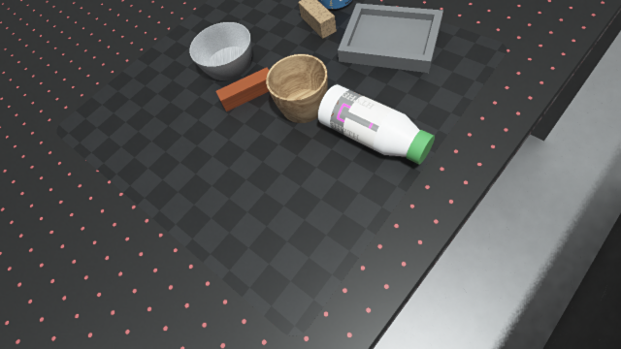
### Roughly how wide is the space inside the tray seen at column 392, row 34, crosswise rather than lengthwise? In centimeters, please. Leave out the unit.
7

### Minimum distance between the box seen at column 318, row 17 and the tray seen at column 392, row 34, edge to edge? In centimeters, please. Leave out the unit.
2

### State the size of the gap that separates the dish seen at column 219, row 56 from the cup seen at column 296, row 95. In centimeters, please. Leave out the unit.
6

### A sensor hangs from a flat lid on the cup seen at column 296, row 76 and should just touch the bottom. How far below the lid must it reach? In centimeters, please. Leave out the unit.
5

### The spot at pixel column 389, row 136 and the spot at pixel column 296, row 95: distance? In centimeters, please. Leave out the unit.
14

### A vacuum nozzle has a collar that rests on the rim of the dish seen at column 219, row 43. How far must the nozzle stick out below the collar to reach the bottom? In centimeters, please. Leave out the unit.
3

